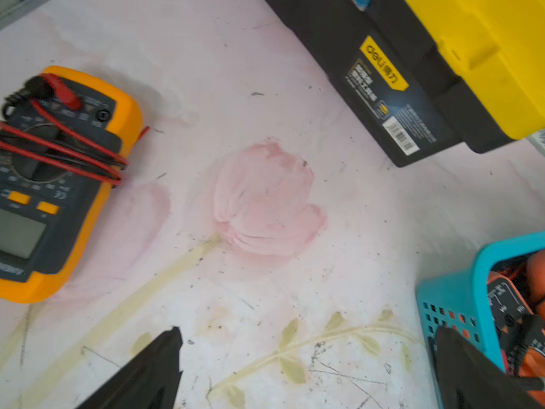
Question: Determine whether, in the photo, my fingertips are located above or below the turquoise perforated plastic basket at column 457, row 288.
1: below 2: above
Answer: 1: below

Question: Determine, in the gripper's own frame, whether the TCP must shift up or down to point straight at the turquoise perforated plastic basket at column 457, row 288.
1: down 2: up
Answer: 1: down

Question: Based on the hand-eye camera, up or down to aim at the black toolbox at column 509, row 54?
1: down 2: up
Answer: 2: up

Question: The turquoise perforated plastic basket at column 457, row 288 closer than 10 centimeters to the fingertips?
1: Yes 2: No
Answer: 2: No

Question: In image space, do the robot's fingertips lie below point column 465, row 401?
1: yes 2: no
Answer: 2: no

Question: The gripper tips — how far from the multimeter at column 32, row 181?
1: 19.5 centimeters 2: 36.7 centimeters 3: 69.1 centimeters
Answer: 1: 19.5 centimeters

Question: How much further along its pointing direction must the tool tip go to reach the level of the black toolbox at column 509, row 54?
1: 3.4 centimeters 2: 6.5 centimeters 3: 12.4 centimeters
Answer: 3: 12.4 centimeters

